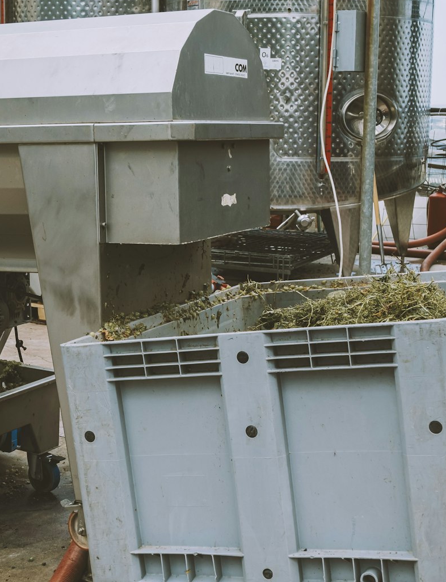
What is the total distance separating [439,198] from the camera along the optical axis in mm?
6915

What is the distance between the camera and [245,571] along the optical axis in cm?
167

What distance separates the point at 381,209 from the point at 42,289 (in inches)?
202

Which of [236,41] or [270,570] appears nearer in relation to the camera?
[270,570]

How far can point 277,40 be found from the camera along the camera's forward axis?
4005mm

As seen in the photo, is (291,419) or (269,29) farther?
(269,29)

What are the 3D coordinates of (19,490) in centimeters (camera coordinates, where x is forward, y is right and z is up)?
(278, -72, -70)

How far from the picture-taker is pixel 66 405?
208cm

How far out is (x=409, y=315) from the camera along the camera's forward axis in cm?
174

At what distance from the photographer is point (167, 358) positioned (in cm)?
168

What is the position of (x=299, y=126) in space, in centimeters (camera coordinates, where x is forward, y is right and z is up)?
(406, 39, 83)

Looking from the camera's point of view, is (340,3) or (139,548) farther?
(340,3)

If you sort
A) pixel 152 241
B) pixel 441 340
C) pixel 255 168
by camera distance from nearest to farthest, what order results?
pixel 441 340 < pixel 152 241 < pixel 255 168

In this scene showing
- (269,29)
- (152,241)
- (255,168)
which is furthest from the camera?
(269,29)

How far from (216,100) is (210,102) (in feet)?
0.11

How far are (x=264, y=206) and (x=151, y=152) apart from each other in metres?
0.56

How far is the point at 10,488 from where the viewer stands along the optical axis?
2.80 m

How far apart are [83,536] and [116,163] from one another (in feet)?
3.16

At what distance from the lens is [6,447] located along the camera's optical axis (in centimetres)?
270

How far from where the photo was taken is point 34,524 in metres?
2.50

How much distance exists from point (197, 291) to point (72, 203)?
0.63 meters

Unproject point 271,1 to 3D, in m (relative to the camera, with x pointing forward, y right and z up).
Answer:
(3.99, 0.24, 1.43)

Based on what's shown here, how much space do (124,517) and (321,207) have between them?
9.01ft
